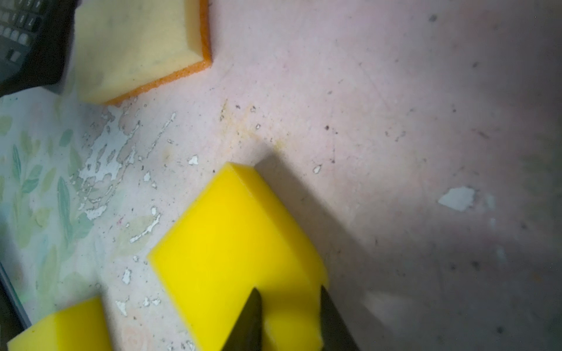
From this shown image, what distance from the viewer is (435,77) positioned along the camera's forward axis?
0.09 meters

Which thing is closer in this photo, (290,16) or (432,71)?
(432,71)

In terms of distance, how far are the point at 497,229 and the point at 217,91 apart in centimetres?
15.4

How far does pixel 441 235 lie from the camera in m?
0.08

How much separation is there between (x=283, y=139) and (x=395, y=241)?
7.2 cm

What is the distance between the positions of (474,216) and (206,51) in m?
0.16

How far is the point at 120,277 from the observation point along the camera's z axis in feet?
0.53

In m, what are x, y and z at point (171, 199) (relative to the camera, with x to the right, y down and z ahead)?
(-0.082, 0.011, 0.142)

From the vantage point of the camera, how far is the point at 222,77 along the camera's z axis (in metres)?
0.13

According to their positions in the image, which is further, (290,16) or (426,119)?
(290,16)

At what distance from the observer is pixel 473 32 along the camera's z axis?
0.08 m

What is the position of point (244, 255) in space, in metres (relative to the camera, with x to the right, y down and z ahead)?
(-0.018, 0.029, 0.085)

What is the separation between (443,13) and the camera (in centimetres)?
8.4

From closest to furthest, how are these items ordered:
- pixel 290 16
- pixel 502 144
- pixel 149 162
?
pixel 502 144, pixel 290 16, pixel 149 162

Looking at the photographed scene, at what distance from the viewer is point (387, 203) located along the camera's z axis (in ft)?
0.30

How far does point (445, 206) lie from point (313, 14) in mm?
109

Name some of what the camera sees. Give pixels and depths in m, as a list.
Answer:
- bright yellow sponge (231, 243): 0.087 m

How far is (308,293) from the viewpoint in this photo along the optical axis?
0.248 ft
